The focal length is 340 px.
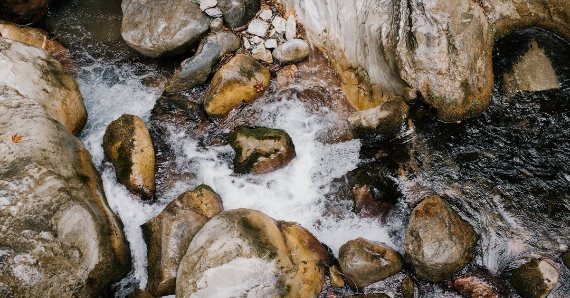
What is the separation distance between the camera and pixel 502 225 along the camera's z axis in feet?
15.3

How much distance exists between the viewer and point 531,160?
4922 mm

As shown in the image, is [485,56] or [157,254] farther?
[485,56]

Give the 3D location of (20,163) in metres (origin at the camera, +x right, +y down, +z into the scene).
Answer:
(-3.46, 0.19, 4.40)

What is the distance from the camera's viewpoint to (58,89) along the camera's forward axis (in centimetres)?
580

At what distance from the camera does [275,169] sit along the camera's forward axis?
223 inches

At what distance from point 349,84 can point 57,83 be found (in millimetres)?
5208

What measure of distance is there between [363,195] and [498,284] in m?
2.07

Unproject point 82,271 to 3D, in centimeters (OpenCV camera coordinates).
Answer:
(-253, 153, 420)

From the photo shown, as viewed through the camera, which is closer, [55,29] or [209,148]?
[209,148]

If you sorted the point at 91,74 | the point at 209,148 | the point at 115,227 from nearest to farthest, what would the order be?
the point at 115,227, the point at 209,148, the point at 91,74

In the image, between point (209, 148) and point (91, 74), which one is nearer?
point (209, 148)

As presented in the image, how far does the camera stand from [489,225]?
15.4 ft

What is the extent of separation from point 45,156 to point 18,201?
2.15 feet

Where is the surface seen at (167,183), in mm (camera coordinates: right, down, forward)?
(-1967, 574, 5652)

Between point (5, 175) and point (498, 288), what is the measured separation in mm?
6523

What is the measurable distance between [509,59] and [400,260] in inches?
153

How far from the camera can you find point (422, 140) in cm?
541

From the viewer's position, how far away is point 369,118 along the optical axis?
5469mm

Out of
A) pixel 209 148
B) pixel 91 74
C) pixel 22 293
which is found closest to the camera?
pixel 22 293

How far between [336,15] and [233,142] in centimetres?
315

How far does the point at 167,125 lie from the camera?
20.7ft

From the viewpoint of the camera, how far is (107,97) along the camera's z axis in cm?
678
